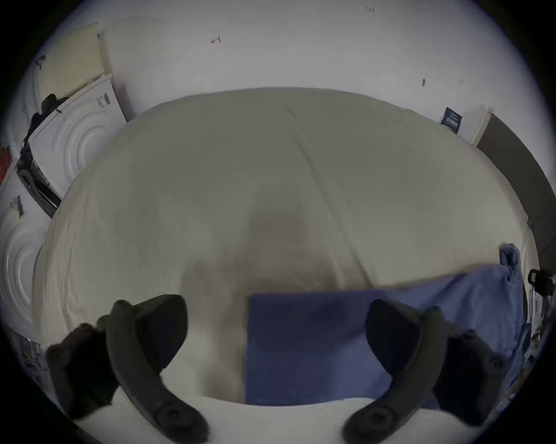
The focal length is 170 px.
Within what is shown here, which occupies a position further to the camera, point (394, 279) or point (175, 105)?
point (175, 105)

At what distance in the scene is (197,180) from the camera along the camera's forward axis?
18.4 cm

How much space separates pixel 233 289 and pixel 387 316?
0.103m

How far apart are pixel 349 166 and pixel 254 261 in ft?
0.545

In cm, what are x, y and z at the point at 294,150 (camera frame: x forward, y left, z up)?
(21.3, -2.2, 9.8)

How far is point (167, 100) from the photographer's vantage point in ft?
1.960

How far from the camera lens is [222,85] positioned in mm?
572

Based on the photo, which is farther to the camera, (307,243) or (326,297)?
(307,243)

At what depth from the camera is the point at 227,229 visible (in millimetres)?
143

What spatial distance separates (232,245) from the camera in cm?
13.5

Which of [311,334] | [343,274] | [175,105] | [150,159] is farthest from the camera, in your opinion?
[175,105]

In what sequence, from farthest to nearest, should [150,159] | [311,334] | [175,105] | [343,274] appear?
[175,105] > [150,159] > [343,274] > [311,334]

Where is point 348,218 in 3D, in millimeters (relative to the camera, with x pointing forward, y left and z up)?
(148, -67, 3)

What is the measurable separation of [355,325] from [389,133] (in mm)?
375

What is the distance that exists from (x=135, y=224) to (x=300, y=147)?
0.240 meters

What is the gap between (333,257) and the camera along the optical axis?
127 mm

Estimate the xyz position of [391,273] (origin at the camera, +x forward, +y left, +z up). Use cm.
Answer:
(11.6, -9.8, -4.5)

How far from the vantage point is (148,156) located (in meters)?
0.241

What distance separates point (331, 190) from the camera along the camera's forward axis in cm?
16.9

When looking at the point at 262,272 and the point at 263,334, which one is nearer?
the point at 263,334

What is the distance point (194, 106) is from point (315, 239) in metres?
0.582

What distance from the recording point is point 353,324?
0.097 metres

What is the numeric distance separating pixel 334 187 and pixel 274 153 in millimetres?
94
